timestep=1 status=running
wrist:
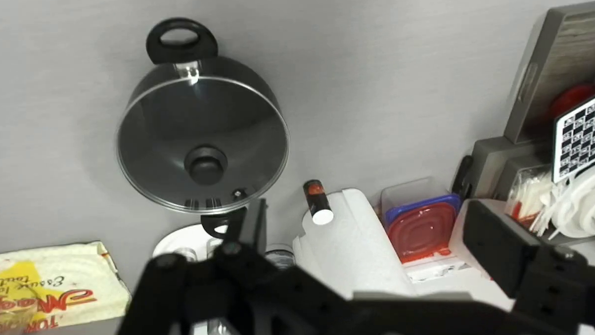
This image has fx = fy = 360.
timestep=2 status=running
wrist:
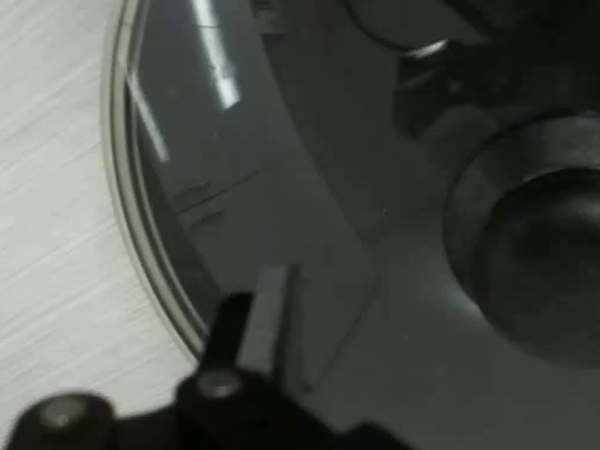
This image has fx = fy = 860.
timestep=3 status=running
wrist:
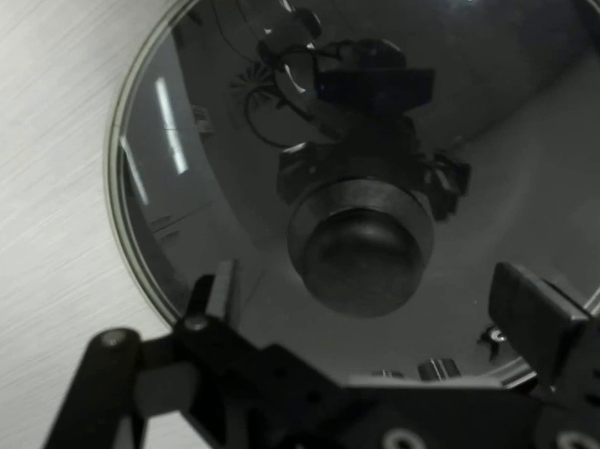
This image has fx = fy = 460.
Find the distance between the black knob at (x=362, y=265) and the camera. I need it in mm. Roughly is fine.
From the look of it, the black knob at (x=362, y=265) is 171mm from the camera.
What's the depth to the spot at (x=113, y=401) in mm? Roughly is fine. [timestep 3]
Measured from the camera, the spot at (x=113, y=401) is 86mm away.
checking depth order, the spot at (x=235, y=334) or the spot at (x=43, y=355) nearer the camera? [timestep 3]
Between the spot at (x=235, y=334) and the spot at (x=43, y=355), the one more in the foreground is the spot at (x=235, y=334).
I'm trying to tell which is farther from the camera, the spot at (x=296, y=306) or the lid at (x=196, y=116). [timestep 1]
Checking the spot at (x=296, y=306) against the lid at (x=196, y=116), the farther from the camera turns out to be the lid at (x=196, y=116).
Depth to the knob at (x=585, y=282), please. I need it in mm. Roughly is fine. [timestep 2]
From the lens, the knob at (x=585, y=282) is about 175mm away.
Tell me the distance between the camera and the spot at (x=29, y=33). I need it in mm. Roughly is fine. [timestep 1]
The photo places the spot at (x=29, y=33) at a depth of 490mm.
